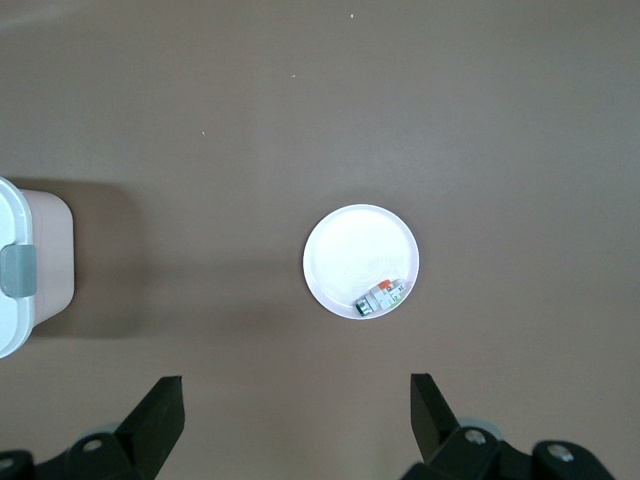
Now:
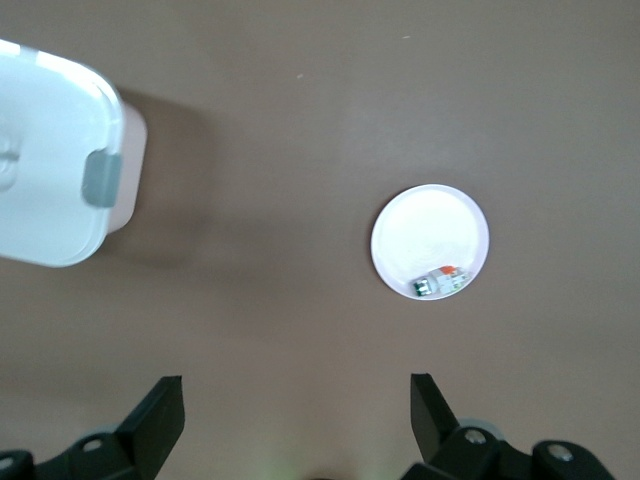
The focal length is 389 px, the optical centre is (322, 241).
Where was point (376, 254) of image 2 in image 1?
[312, 283]
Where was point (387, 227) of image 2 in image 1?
[317, 255]
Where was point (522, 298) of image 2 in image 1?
[468, 296]
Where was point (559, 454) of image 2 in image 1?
on the gripper
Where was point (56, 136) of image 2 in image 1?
out of view
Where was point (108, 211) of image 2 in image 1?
[31, 298]
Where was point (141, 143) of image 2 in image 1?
[67, 225]
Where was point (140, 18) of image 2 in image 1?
[47, 112]
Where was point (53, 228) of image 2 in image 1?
out of view
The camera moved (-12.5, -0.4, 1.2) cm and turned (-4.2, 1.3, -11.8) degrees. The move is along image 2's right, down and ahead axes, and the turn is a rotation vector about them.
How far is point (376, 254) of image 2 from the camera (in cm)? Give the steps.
In image 1: (312, 283)
Lens distortion: small
With the camera's turn undone = (312, 283) rotated by (4.2, -1.3, 11.8) degrees = (298, 251)
Shift in x = 298 - 376 = -78 px
Pixels from centre = 298 - 322 = -24 px
Depth = (focal length * move right - pixels from centre * move ahead) / shift = (389 * (-12.5) - (-24) * 1.2) / (-78) = (-4862.5 - (-28.8)) / (-78) = -4833.7 / (-78) = 62.0 cm
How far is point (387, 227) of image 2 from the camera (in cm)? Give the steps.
In image 1: (317, 255)
Lens distortion: small
With the camera's turn undone = (317, 255) rotated by (4.2, -1.3, 11.8) degrees = (308, 224)
Shift in x = 308 - 387 = -79 px
Pixels from centre = 308 - 322 = -14 px
Depth = (focal length * move right - pixels from centre * move ahead) / shift = (389 * (-12.5) - (-14) * 1.2) / (-79) = (-4862.5 - (-16.8)) / (-79) = -4845.7 / (-79) = 61.3 cm
